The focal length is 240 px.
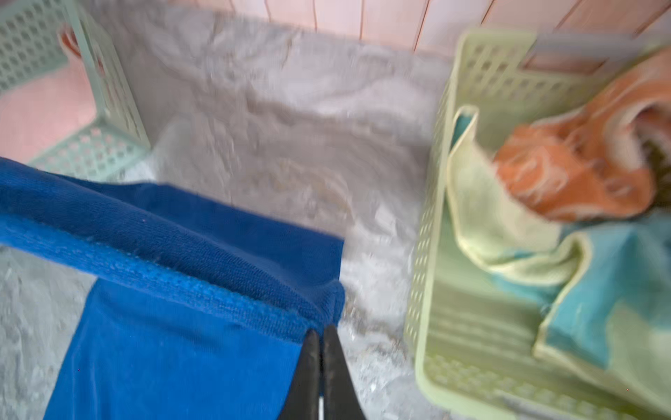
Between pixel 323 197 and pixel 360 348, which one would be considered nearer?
pixel 360 348

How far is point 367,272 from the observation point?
0.261m

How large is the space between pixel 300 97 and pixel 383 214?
7.31 inches

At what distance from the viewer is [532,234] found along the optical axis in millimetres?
188

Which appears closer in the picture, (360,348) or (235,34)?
(360,348)

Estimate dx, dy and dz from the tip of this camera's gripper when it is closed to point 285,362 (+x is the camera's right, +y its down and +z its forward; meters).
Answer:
(-0.036, 0.105, 0.155)

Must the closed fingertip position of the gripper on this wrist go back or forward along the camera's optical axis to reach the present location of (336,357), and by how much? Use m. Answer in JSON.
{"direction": "back", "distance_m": 0.020}

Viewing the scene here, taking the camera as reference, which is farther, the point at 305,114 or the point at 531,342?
the point at 305,114

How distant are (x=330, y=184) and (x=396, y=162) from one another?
0.084 meters

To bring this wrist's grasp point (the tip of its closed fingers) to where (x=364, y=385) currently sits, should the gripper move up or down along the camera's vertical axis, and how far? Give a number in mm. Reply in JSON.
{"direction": "down", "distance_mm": 120}

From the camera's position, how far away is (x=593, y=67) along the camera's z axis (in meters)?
0.219

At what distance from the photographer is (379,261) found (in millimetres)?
261

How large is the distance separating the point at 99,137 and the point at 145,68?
16.3 centimetres

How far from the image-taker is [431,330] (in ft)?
0.781

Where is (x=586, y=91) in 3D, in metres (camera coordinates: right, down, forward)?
(0.268, -0.108, 0.236)

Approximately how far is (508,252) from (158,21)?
0.573m

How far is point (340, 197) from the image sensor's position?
284mm

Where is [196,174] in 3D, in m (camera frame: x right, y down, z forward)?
(-0.167, -0.040, 0.317)

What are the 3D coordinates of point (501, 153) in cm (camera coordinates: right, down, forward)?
(17.1, -4.7, 22.1)

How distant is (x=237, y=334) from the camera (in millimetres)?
261

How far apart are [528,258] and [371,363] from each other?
0.172 metres

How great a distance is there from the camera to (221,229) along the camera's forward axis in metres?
0.284

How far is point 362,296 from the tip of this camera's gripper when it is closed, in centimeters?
17.3

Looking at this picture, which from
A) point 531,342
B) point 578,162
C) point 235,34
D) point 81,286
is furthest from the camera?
point 235,34

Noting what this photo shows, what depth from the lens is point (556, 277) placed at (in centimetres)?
19.6

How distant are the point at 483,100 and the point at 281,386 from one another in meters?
0.375

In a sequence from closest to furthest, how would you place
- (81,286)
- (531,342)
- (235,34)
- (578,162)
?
(578,162) < (531,342) < (81,286) < (235,34)
